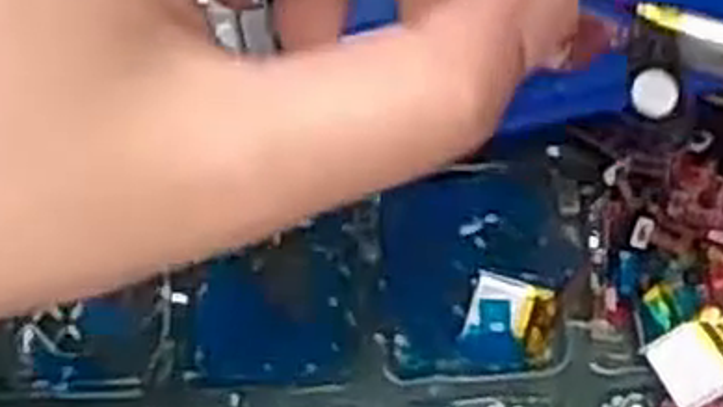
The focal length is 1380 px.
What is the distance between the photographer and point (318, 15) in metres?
0.212

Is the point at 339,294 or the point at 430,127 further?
the point at 339,294

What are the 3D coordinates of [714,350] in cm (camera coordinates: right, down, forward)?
(8.1, 3.3, 30.9)

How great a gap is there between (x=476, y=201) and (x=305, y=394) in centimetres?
6.5

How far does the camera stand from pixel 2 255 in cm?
18.5

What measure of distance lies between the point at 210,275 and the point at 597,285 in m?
0.097

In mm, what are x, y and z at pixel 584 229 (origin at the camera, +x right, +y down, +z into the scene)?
(54, 6, 335)

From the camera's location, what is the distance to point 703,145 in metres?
0.315

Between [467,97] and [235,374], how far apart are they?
0.186 metres

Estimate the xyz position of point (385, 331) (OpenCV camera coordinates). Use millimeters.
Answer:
(6, 32, 340)

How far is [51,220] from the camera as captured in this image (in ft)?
0.595

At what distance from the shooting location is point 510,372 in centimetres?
33.4

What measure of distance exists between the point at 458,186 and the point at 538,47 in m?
0.150

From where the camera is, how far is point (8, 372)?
352 mm

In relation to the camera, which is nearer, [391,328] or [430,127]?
[430,127]

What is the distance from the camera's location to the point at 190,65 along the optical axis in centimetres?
17.4

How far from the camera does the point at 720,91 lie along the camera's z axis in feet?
1.008

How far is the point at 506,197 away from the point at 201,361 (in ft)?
0.287

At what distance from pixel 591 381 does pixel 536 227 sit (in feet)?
0.132

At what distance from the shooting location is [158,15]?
171 millimetres
